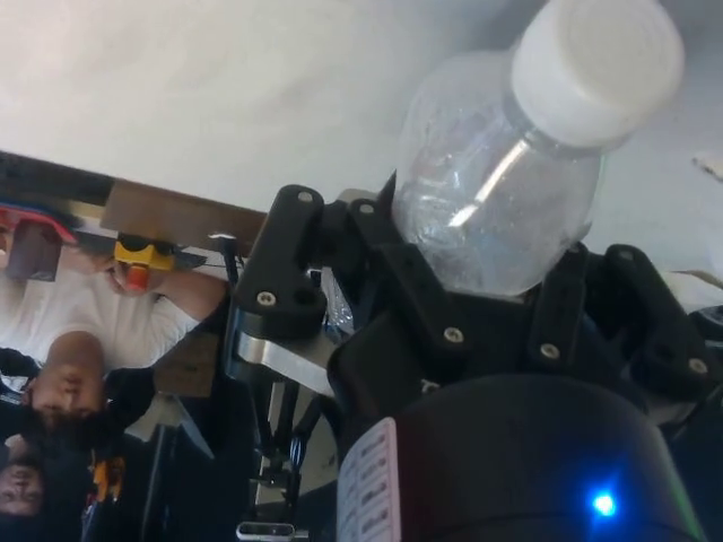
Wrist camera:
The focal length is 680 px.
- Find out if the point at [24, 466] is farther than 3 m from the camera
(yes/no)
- no
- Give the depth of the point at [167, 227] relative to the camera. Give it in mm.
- 1043 mm
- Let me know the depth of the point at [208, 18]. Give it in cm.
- 29.4 cm
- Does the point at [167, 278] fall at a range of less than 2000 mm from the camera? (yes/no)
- yes
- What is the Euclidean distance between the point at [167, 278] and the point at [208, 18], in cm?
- 143.3 cm
